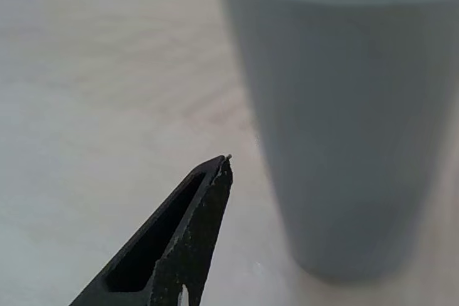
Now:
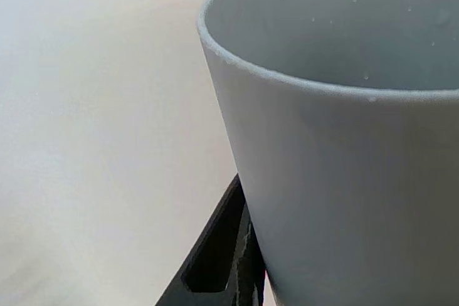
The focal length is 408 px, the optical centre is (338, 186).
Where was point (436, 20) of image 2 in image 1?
out of view
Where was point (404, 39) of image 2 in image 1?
out of view
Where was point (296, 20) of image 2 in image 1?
out of view
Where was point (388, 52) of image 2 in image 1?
out of view
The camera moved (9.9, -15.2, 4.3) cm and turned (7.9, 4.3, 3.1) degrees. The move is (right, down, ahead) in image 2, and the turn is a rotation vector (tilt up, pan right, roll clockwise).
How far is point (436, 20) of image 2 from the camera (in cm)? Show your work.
Same point in image 1: out of view, so can't triangulate
Estimated depth ~ 10.3 cm
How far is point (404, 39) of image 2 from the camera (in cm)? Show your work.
Same point in image 1: out of view, so can't triangulate
Estimated depth ~ 10.8 cm
